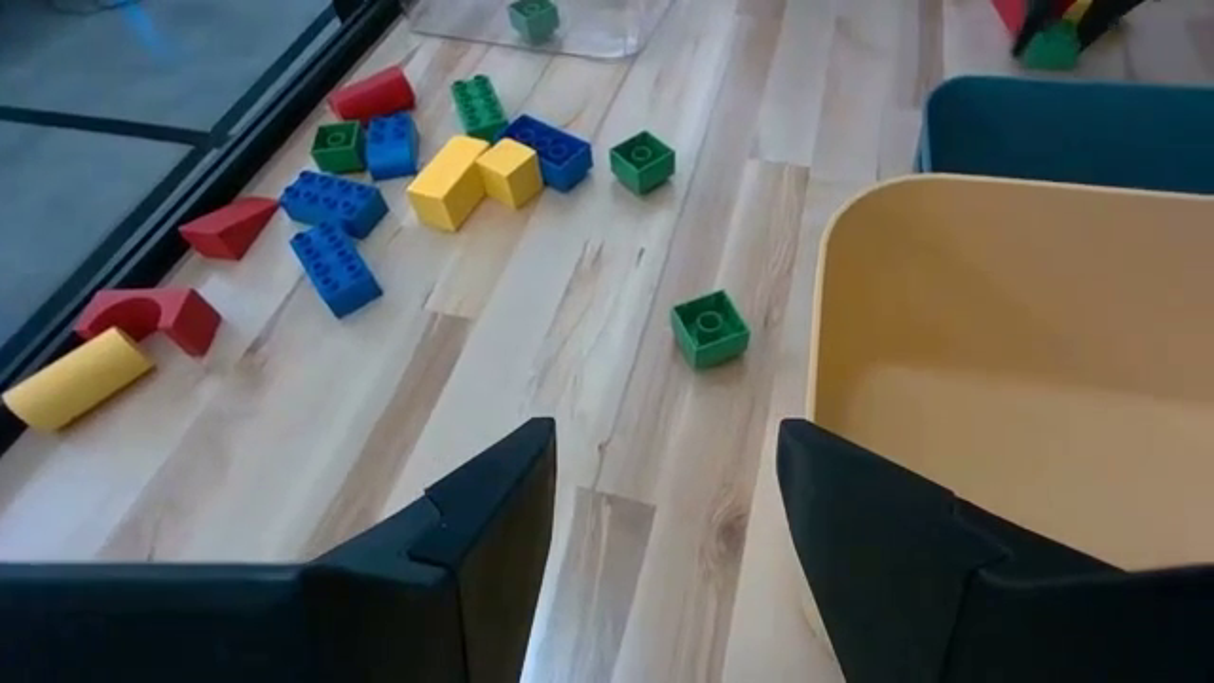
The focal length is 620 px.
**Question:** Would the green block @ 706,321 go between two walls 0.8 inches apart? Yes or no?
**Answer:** no

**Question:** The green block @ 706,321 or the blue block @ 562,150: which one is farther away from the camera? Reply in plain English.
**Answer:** Out of the green block @ 706,321 and the blue block @ 562,150, the one further from the camera is the blue block.

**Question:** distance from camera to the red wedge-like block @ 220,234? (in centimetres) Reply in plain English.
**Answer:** In this image, the depth of the red wedge-like block @ 220,234 is roughly 39.5 centimetres.

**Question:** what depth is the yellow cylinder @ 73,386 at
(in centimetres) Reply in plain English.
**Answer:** The distance from the camera to the yellow cylinder @ 73,386 is 33.1 centimetres.

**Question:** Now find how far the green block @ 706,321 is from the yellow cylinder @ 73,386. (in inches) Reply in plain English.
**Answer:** distance from the yellow cylinder @ 73,386 to the green block @ 706,321 is roughly 13.7 inches

